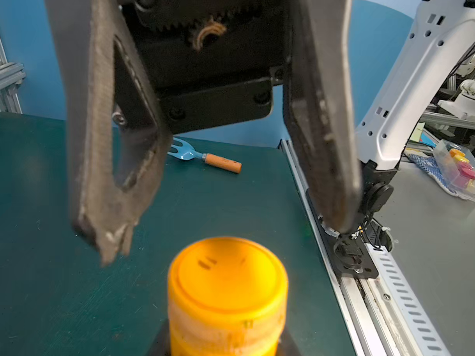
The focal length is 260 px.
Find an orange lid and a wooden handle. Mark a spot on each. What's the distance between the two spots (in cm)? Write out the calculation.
Orange lid: pixel (227, 276), depth ≈ 6.9 cm
Wooden handle: pixel (214, 159), depth ≈ 55.9 cm
Offset across the image ≈ 5.3 cm
Depth offset = 55.9 − 6.9 = 49.0 cm
Total distance = √(offset across the image² + depth offset²) = √(5.3² + 49.0²) = 49.3 cm
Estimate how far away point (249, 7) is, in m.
0.10
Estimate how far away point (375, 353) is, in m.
0.32
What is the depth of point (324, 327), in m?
0.34
